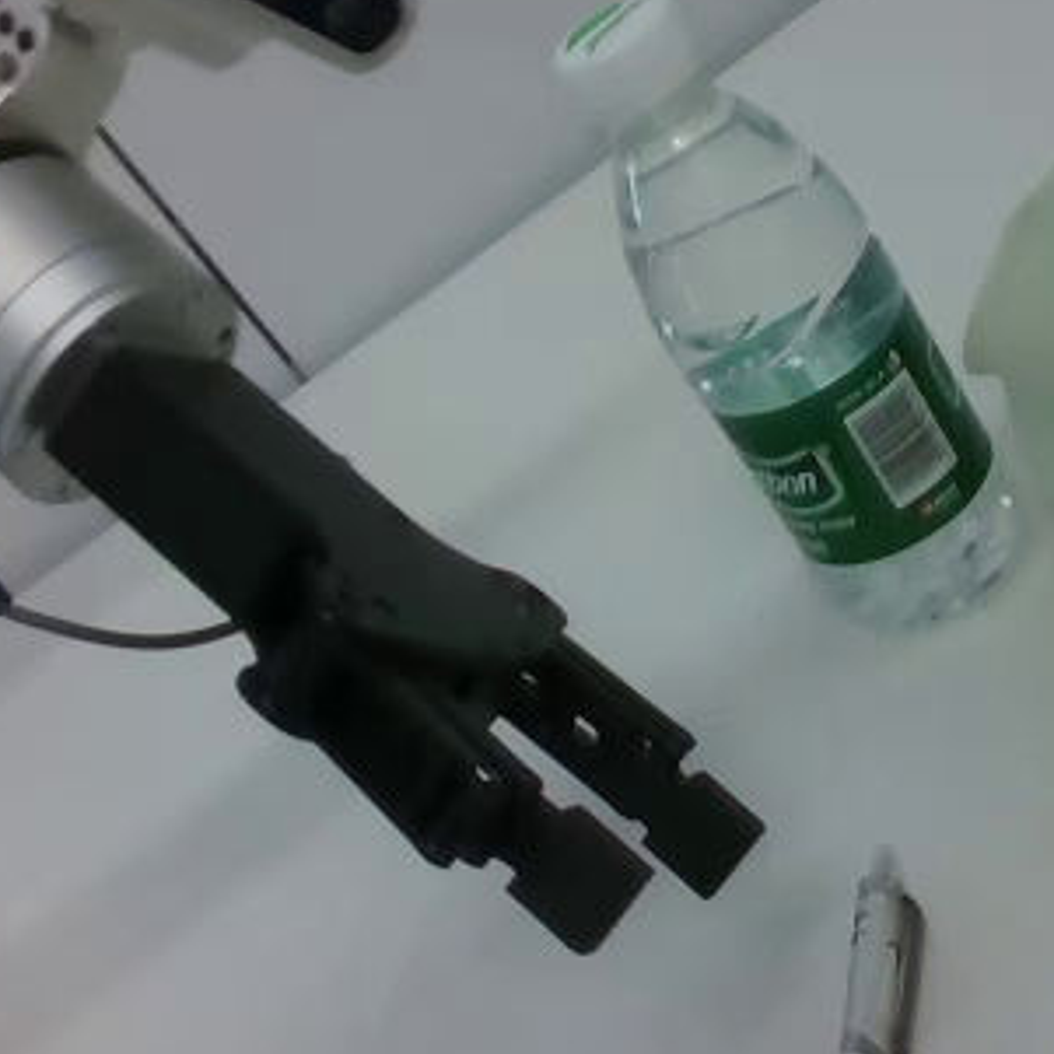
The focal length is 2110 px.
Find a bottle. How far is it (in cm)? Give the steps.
Location: (807, 355)
Edge pixels: (601, 10), (962, 611)
Apparent size = √((962 − 601)² + (611 − 10)²) = 701 px
True size ≈ 17.9 cm
Distance from the camera = focal length × true size / apparent size = 2110 × 17.9 / 701 = 53.9 cm
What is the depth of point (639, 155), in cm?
50.1
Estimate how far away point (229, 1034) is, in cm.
57.8
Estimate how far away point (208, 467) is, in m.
0.446
